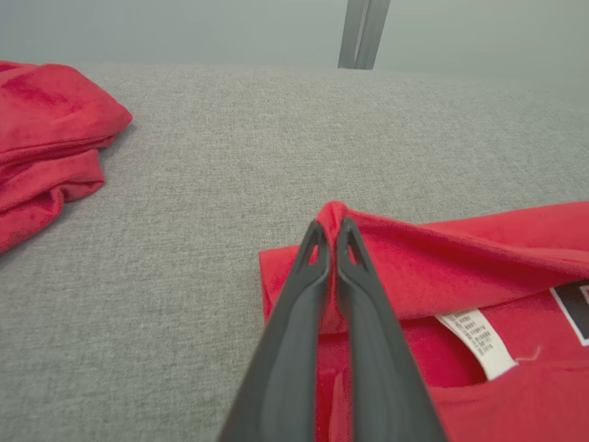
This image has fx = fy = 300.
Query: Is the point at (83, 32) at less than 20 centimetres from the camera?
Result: No.
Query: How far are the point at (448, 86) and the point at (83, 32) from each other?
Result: About 591 millimetres apart.
